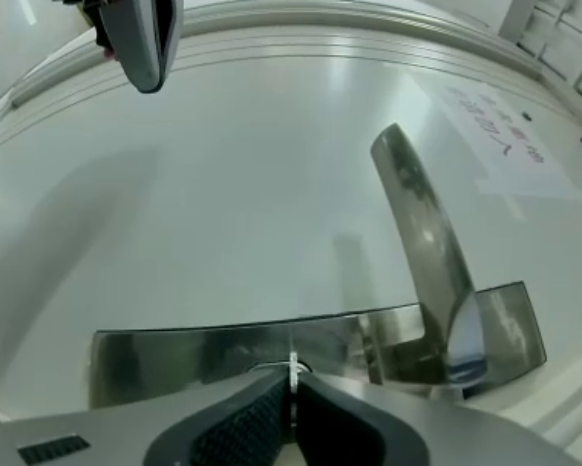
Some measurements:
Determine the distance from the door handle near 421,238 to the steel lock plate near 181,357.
Approximately 147 millimetres
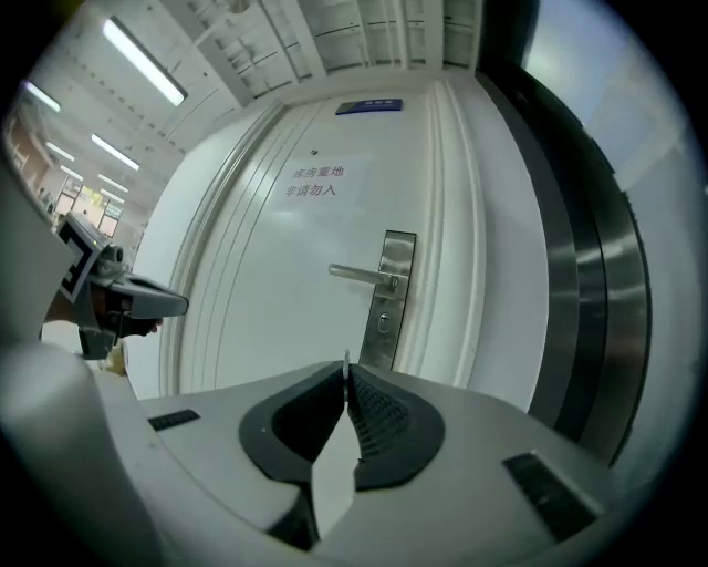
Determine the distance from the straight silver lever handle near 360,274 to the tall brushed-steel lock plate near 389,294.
Approximately 84 millimetres
